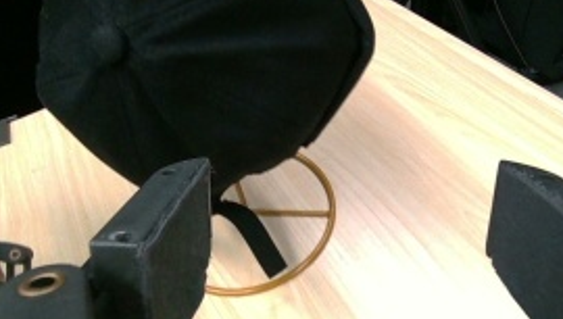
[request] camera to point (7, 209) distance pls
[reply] 45.0 centimetres
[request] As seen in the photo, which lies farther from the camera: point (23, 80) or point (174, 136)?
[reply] point (23, 80)
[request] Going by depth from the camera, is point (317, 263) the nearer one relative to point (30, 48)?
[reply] yes
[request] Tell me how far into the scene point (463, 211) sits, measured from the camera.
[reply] 37.4 centimetres
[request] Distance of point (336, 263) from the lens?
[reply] 35.9 centimetres
